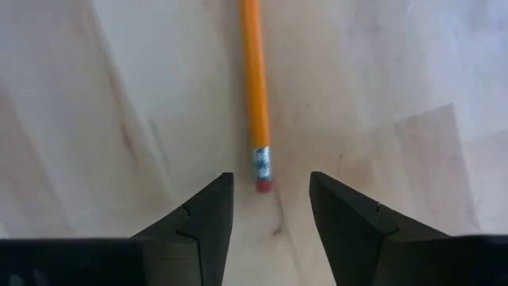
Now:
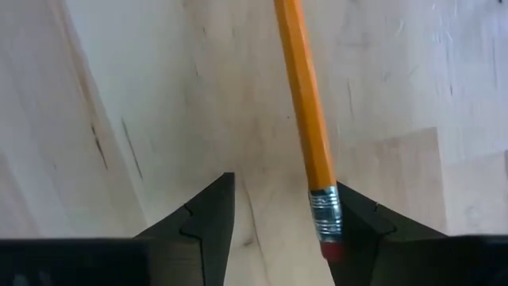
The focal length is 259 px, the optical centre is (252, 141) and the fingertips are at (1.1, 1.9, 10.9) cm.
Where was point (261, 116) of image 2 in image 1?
[282, 106]
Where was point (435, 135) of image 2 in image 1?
[451, 113]
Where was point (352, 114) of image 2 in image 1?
[368, 97]
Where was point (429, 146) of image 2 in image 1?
[447, 125]
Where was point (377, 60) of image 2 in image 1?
[389, 43]
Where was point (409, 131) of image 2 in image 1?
[425, 111]
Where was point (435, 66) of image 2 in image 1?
[446, 45]
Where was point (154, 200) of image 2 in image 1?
[183, 197]
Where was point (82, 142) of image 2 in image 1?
[112, 142]
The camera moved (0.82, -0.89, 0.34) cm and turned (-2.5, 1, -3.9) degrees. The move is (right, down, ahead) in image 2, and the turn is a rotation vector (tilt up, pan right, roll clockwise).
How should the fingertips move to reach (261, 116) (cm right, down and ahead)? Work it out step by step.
Match in image 1: (282, 106)
Lens distortion: small
With the camera's turn undone = (282, 106) rotated by (2.5, -1, 3.9) degrees = (280, 96)
Disparity in y = 96 - 116 = -20 px
Pixels from centre = 96 - 141 = -45 px
Depth = (focal length × move down - pixels from centre × move ahead) / disparity = (259 × (-0.89) - (-45) × 0.34) / (-20) = (-230.51 - (-15.3)) / (-20) = -215.21 / (-20) = 10.8 cm
Right of the camera = (x - centre x) × depth / focal length = (261 - 252) × 10.8 / 259 = 0.4 cm
Down from the camera = (y - centre y) × depth / focal length = (116 - 141) × 10.8 / 259 = -1.0 cm
From the fingertips = (right, down, depth) - fingertips = (0.4, -1.0, 10.8) - (1.1, 1.9, 10.9) = (-0.7, -2.9, -0.1) cm
Between the fingers? no
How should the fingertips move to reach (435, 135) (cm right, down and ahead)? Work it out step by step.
Match in image 1: (451, 113)
Lens distortion: small
With the camera's turn undone = (451, 113) rotated by (2.5, -1, 3.9) degrees = (447, 115)
Disparity in y = 115 - 135 = -20 px
Pixels from centre = 115 - 141 = -26 px
Depth = (focal length × move down - pixels from centre × move ahead) / disparity = (259 × (-0.89) - (-26) × 0.34) / (-20) = (-230.51 - (-8.84)) / (-20) = -221.67 / (-20) = 11.1 cm
Right of the camera = (x - centre x) × depth / focal length = (435 - 252) × 11.1 / 259 = 7.8 cm
Down from the camera = (y - centre y) × depth / focal length = (135 - 141) × 11.1 / 259 = -0.3 cm
From the fingertips = (right, down, depth) - fingertips = (7.8, -0.3, 11.1) - (1.1, 1.9, 10.9) = (6.7, -2.2, 0.2) cm
Between the fingers? no
